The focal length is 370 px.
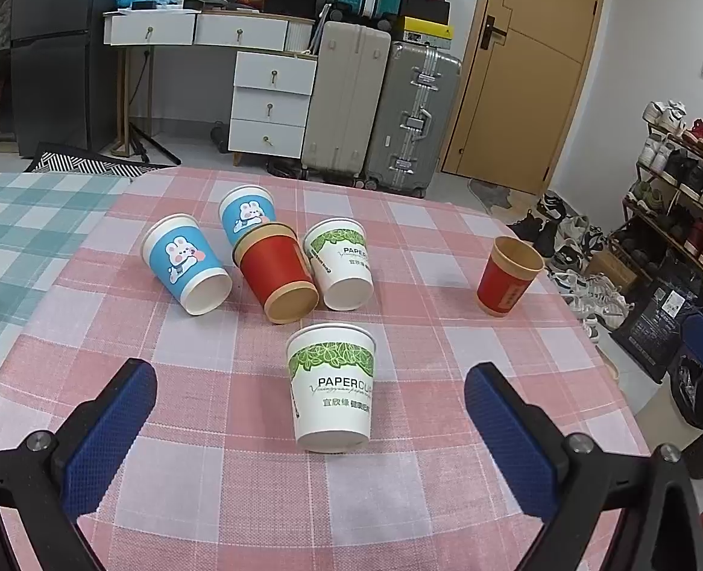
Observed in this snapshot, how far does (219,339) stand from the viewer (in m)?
0.334

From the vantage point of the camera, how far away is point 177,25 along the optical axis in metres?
1.147

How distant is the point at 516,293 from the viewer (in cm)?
43.5

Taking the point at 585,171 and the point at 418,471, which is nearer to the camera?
the point at 418,471

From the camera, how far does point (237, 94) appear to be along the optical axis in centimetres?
143.7

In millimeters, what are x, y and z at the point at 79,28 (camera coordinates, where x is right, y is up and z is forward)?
(-1196, 1147, 1019)

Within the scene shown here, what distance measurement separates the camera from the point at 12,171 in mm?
1218

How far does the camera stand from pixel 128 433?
8.7 centimetres

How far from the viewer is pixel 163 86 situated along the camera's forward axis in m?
1.705

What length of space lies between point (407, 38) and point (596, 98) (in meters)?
1.638

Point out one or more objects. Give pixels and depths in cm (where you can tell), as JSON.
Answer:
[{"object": "teal checked cloth", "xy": [18, 214], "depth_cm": 49.8}, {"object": "pink checked tablecloth", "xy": [199, 480], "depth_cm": 22.6}, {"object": "shoe rack", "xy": [694, 190]}, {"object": "red cup", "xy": [278, 269], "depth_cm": 34.9}]

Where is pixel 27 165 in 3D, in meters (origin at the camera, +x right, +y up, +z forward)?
(-1.641, 0.586, 1.280)

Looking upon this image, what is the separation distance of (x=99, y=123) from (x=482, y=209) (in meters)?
2.159

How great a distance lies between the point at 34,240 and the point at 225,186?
36.8cm

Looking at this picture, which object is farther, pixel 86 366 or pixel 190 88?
pixel 190 88

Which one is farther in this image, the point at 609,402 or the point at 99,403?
the point at 609,402

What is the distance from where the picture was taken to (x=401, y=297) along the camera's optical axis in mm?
451

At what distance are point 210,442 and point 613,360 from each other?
4.925 feet
